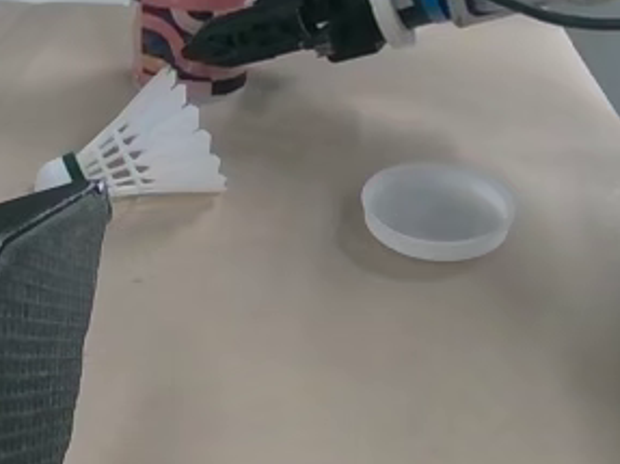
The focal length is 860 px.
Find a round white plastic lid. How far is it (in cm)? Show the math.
Location: (439, 212)
Endpoints: (366, 211), (515, 211)
Apparent size = 515 - 366 = 149 px
Real size: about 6.6 cm
Depth = focal length * real size / apparent size = 860 * 6.6 / 149 = 38.1 cm
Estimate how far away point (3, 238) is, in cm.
7.3
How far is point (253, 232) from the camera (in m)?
0.360
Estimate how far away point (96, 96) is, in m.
0.486
